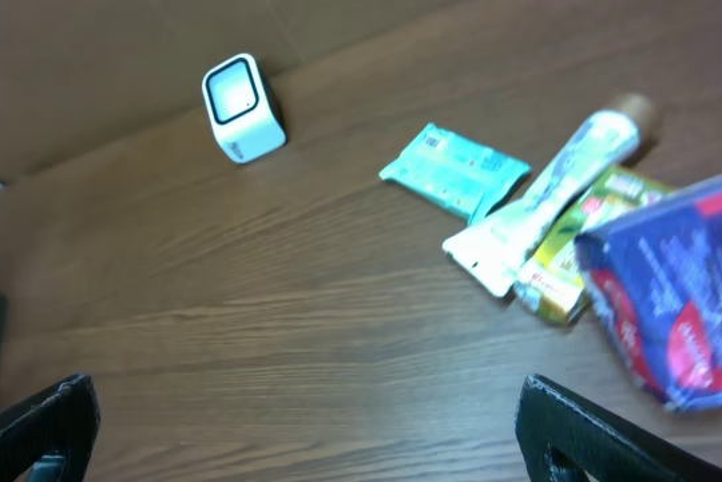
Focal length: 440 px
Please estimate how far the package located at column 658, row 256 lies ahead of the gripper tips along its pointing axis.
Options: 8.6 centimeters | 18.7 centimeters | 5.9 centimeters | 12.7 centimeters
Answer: 18.7 centimeters
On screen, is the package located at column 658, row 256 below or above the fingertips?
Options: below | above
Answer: above
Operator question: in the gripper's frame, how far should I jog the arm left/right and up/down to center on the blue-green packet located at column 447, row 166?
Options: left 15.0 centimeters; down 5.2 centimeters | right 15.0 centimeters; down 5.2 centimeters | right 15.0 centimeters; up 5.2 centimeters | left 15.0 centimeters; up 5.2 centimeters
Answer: right 15.0 centimeters; down 5.2 centimeters
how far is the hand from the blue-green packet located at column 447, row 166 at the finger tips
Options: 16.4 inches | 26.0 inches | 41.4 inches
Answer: 16.4 inches
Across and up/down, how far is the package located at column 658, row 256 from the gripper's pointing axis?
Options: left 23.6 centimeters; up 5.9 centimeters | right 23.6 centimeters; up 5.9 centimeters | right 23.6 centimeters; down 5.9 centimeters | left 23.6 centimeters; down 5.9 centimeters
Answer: right 23.6 centimeters; down 5.9 centimeters
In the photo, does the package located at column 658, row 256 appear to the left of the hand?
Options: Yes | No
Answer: No
